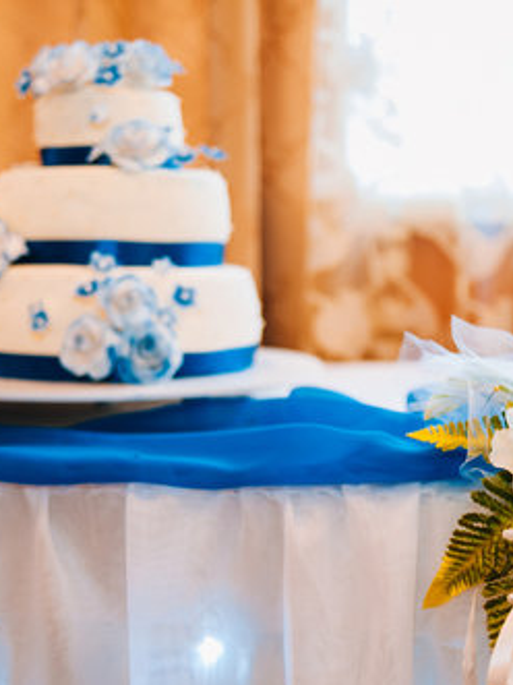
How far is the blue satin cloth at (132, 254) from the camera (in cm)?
103.2
